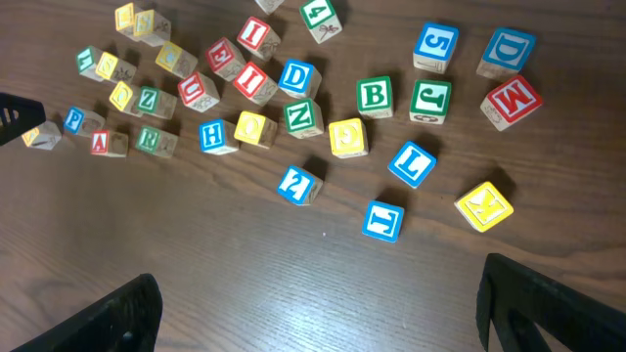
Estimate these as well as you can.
In the camera image, which side of the yellow cube at pixel (x=348, y=136) is the hand on: right or left?
[a] left
[b] right
Answer: a
is the robot hand on the right or left of the blue-lettered cube at pixel (x=412, y=165) in this shot?
[a] right
[b] left
Answer: b
